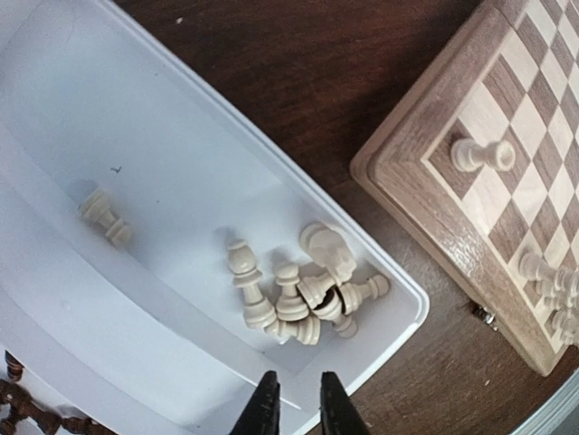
State the gripper-frame displacement from the fingertips to the chessboard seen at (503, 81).
=> 11.7cm right, 10.7cm up and 9.5cm forward to get there.
How far is the white tray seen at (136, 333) beyond where the jaws currently end, along the gripper axis?
=> The white tray: 4.1cm.
Is the white tray on the left or right of the gripper as seen in the photo?
=> Left, that's it.
